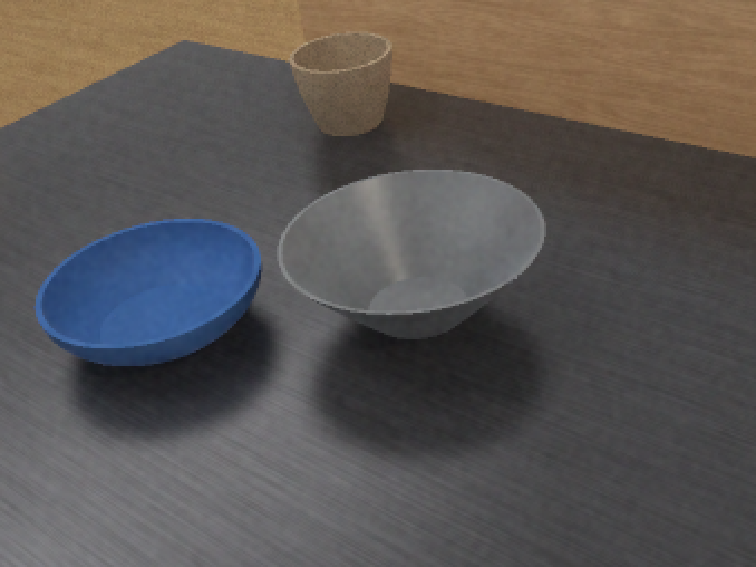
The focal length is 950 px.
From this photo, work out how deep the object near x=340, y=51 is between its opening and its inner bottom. approximately 6 centimeters
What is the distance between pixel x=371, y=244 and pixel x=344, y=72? approximately 22 centimeters
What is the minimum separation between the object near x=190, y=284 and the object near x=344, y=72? approximately 20 centimeters
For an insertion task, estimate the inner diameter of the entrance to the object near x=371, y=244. approximately 17 centimeters
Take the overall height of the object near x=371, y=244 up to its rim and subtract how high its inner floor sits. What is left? approximately 6 centimeters
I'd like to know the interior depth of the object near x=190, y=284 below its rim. approximately 4 centimeters
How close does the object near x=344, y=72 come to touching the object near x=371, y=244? approximately 18 centimeters
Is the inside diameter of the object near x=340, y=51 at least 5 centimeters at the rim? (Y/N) Y
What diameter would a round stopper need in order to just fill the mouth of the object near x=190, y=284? approximately 15 centimeters
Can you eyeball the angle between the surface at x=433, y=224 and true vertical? approximately 42 deg
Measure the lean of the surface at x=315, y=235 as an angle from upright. approximately 40 deg
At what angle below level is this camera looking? approximately 34 deg
